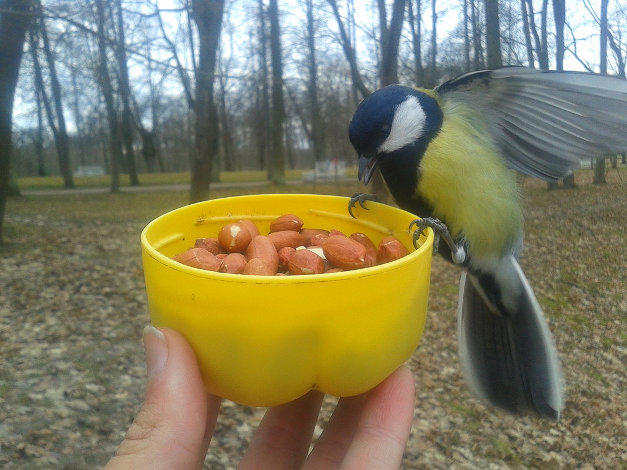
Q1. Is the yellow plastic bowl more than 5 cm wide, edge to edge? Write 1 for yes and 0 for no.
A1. 1

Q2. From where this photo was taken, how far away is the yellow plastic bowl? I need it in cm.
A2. The camera is 16.9 cm from the yellow plastic bowl.

